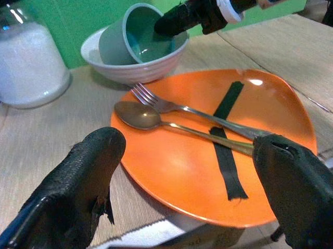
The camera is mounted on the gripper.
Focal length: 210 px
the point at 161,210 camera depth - 19.6cm.
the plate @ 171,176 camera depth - 21.3cm.
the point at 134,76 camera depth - 29.8cm.
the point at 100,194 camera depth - 7.6cm.
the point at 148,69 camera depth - 28.5cm.
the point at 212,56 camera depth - 38.9cm.
